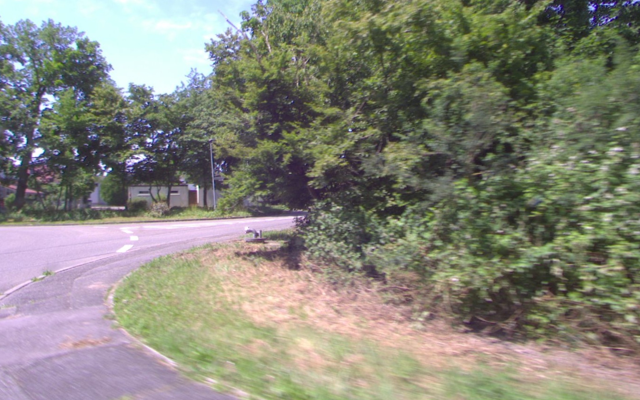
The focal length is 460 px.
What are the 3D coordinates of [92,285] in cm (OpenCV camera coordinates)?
(-353, 127, 687)

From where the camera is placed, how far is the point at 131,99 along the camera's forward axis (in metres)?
31.3

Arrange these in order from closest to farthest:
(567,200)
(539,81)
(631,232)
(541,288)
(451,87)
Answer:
(631,232) < (567,200) < (541,288) < (451,87) < (539,81)

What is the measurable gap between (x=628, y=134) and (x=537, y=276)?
2.22m

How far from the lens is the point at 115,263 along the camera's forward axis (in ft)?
30.3

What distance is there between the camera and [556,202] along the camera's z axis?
6.55 meters

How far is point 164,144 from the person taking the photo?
3207 centimetres

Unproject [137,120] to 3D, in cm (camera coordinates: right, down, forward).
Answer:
(-1290, -535, 3150)

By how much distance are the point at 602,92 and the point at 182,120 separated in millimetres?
31709

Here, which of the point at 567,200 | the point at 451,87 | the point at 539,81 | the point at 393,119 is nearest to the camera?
the point at 567,200

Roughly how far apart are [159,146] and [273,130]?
997 inches

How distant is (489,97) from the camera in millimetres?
6344

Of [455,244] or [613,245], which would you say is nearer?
[613,245]

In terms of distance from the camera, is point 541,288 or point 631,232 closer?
point 631,232

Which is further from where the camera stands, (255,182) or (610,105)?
(255,182)

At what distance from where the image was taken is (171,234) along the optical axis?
57.2 ft

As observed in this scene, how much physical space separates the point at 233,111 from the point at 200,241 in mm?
4525

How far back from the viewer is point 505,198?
24.5ft

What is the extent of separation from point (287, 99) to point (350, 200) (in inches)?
115

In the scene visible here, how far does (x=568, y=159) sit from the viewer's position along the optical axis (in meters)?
6.77

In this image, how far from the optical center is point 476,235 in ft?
22.4

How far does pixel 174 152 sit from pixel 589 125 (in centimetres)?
2982

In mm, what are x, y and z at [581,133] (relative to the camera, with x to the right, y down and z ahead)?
(3842, -949, 7150)
